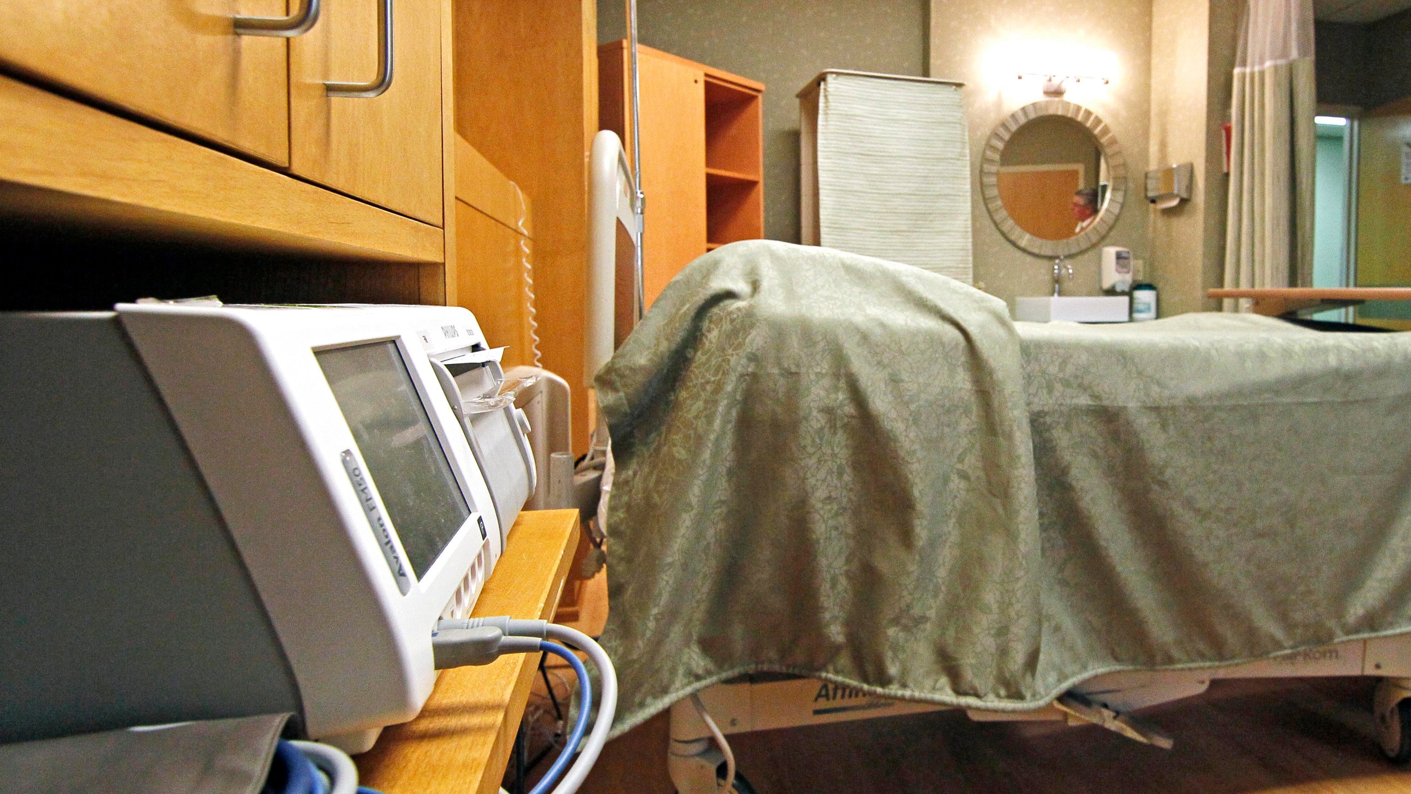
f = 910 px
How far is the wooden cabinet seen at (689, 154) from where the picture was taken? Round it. 371cm
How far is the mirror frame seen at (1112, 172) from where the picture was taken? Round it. 475cm
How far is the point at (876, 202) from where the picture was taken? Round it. 420cm
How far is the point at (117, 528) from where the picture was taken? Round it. 82cm
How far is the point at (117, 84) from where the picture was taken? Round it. 81cm
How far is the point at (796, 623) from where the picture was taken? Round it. 152cm
